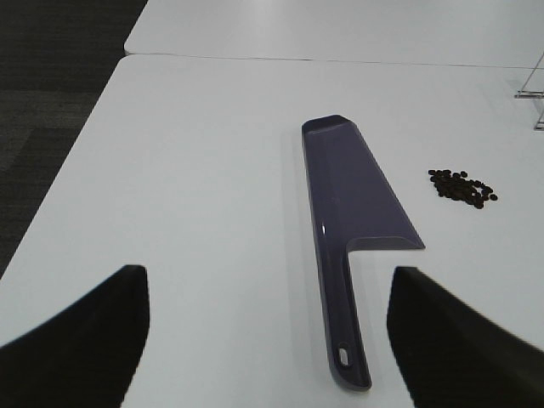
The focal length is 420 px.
Prompt: depth from camera for point (79, 14)
Roughly is fine.
Response: 226cm.

Prompt: I need to know: is point (129, 127) over 100cm from the camera?
Response: No.

Prompt: Give an estimate of the distance between point (176, 249) and point (79, 14). Roughly is fine.
Response: 227cm.

